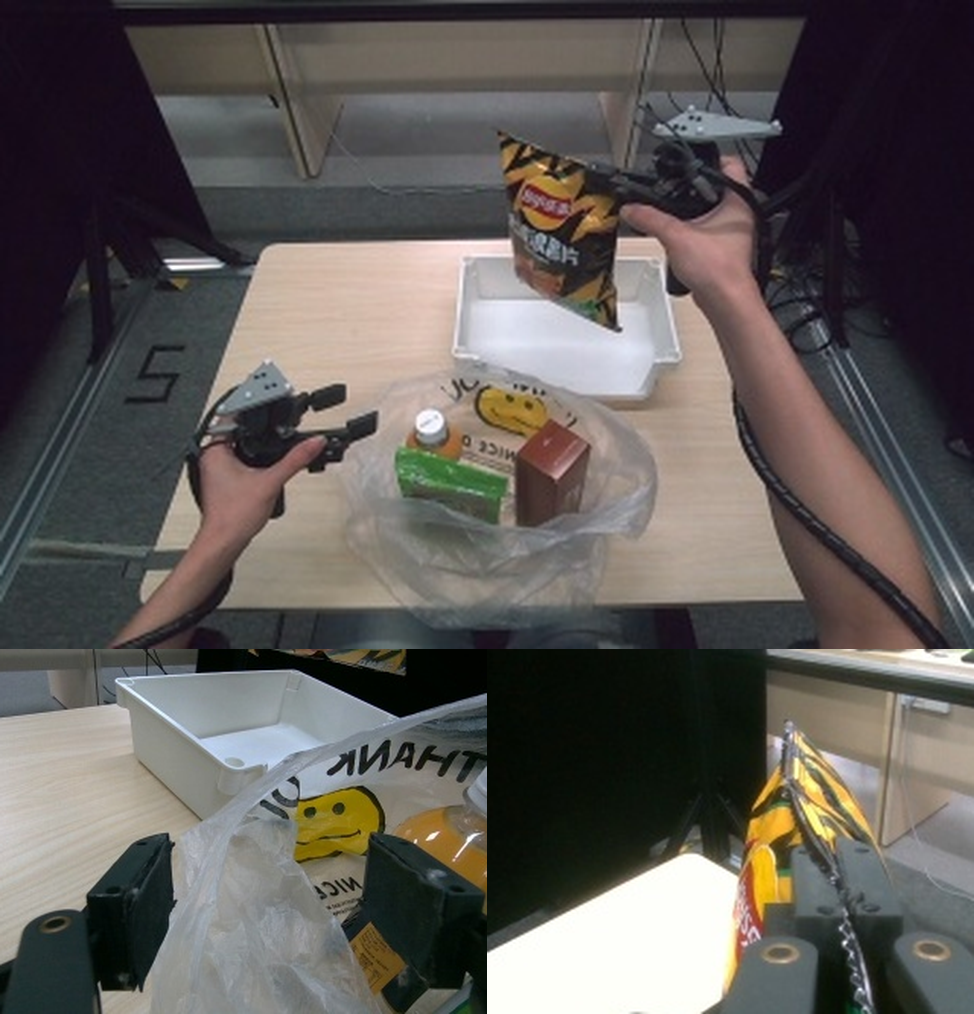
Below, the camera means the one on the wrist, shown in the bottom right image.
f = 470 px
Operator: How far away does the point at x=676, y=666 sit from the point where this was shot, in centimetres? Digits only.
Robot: 145.8
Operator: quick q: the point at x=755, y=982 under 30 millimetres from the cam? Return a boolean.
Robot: False
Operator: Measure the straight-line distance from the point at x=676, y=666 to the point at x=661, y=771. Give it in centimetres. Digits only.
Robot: 32.6
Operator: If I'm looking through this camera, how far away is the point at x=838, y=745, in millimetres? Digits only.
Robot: 1823
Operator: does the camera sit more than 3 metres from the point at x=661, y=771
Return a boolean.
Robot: False
